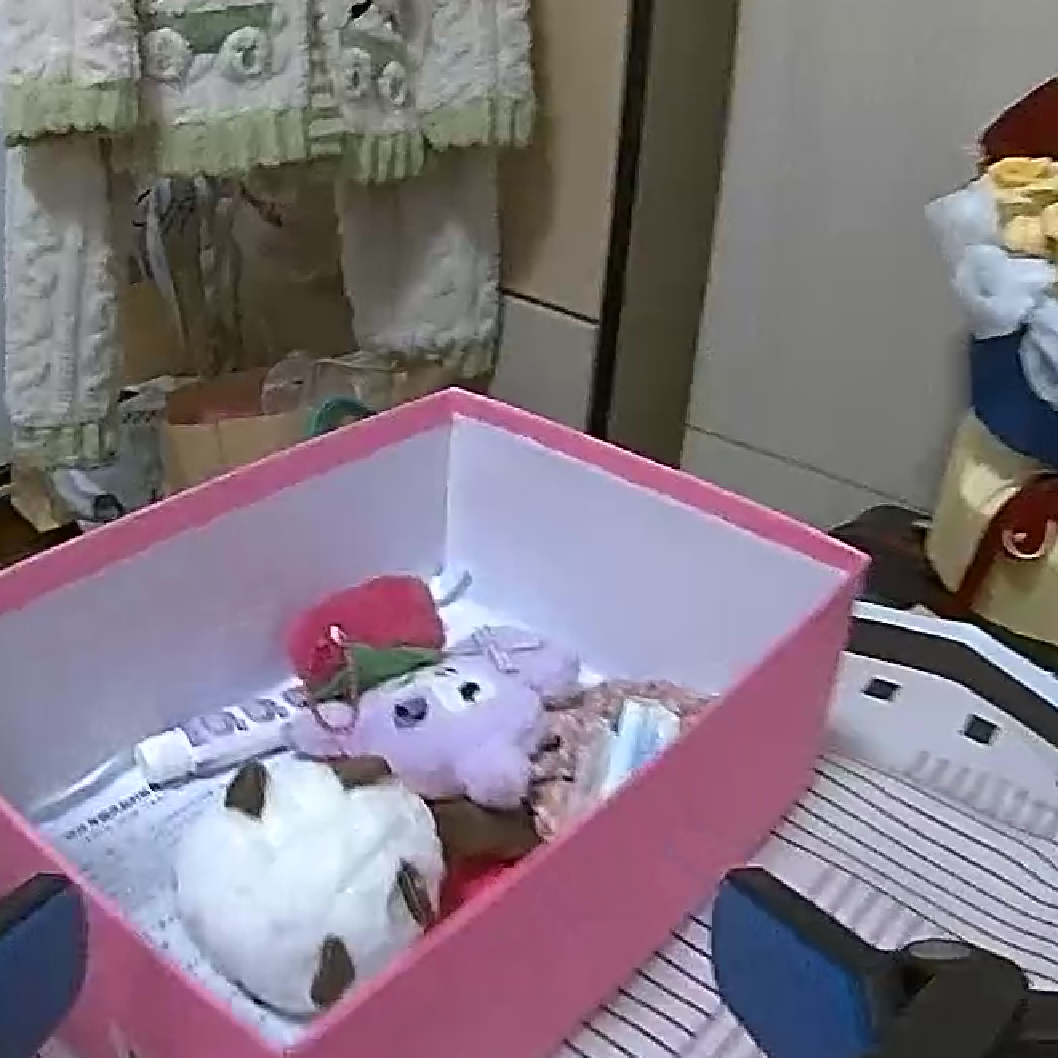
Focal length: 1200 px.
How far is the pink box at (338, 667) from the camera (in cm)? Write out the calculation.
Real size ≈ 23.3 cm
Opposite edges: (176, 498), (632, 973)
Size in pixels = √((632 - 176)² + (973 - 498)²) = 658 px
Depth = focal length · real size / size in pixels = 1200 · 23.3 / 658 = 42.5 cm
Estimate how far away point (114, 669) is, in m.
0.437
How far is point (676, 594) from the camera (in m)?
0.476
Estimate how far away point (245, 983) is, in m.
0.348
